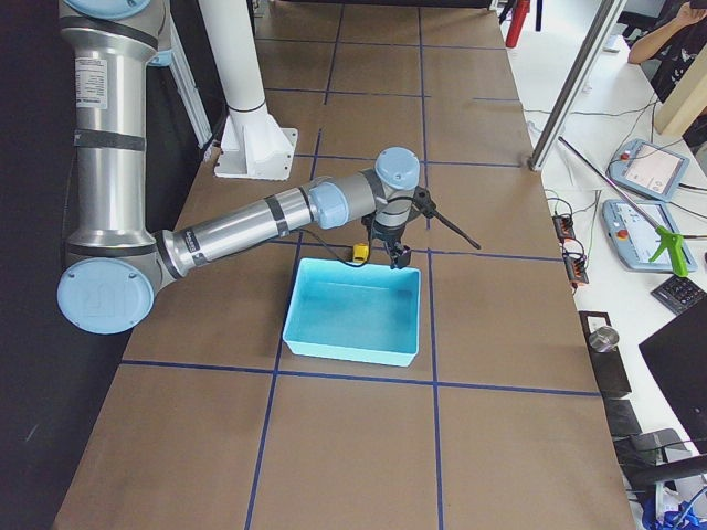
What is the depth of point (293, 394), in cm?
99.1
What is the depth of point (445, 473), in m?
0.89
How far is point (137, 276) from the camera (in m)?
0.58
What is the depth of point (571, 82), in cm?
118.1
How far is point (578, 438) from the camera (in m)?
0.93
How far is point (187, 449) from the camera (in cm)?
92.1
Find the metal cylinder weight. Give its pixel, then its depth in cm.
(605, 338), 109.2 cm
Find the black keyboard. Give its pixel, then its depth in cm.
(675, 293), 126.1 cm
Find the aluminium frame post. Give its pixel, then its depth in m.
(604, 19), 1.025 m
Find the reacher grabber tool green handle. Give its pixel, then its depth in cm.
(665, 235), 125.9 cm
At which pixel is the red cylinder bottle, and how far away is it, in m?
(519, 17), 2.021 m
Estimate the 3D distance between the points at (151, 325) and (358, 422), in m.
0.60
